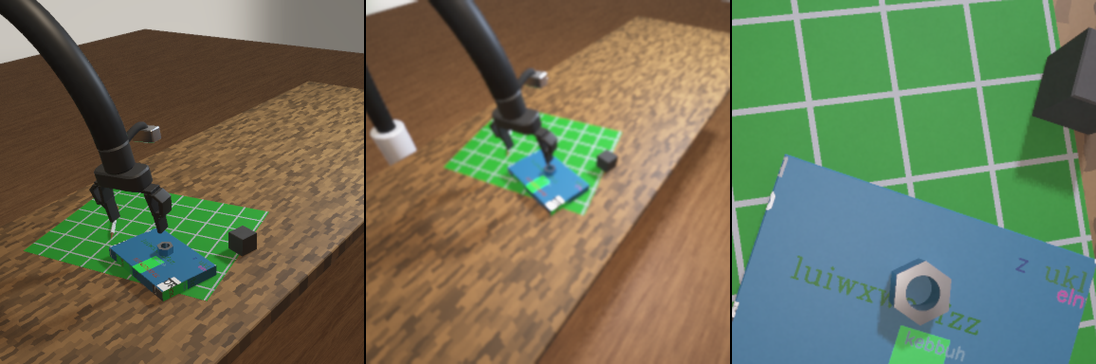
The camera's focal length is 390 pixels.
| the nut near 935,297 z-depth | 18.4 centimeters. |
| depth at the block near 1093,83 | 20.7 centimeters. |
| the box near 871,353 range from camera | 18.2 centimeters. |
